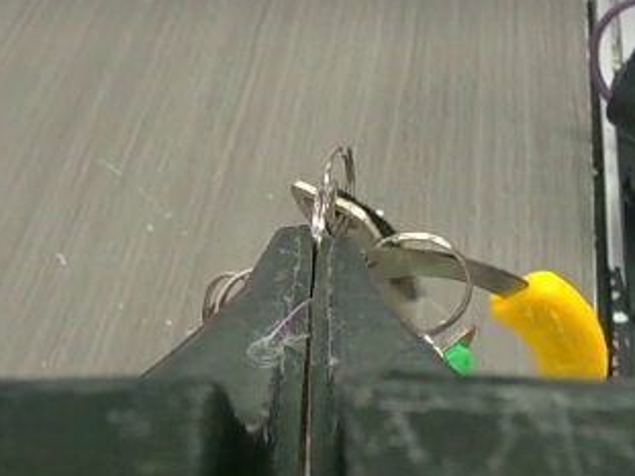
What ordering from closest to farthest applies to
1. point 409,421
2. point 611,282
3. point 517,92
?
point 409,421
point 611,282
point 517,92

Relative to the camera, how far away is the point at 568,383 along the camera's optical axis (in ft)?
0.116

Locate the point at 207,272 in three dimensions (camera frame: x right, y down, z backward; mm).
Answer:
(-81, 24, -591)

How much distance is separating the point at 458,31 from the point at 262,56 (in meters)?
0.178

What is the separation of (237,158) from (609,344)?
0.314m

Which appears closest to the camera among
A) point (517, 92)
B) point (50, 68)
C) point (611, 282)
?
point (611, 282)

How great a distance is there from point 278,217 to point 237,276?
77 mm

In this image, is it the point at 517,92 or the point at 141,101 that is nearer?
the point at 517,92

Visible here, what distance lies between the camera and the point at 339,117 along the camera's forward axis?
65.9 centimetres

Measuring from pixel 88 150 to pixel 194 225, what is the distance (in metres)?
0.137

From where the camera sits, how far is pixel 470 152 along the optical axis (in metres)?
0.617

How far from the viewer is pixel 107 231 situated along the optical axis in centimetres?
62.8

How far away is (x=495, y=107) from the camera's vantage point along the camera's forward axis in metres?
0.640

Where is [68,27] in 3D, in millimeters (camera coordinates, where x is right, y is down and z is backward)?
(-251, -211, -785)

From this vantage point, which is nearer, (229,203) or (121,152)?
(229,203)

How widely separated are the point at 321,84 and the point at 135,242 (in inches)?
8.20

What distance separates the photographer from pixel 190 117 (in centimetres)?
68.6

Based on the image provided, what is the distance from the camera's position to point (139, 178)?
0.654m

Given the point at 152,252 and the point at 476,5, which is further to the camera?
the point at 476,5

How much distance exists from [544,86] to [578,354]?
0.506 metres

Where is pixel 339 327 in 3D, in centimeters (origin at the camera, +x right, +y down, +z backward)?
(0.3, 1.1, -9.8)

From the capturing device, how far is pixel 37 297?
0.602 metres

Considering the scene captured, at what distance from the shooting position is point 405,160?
2.044 ft
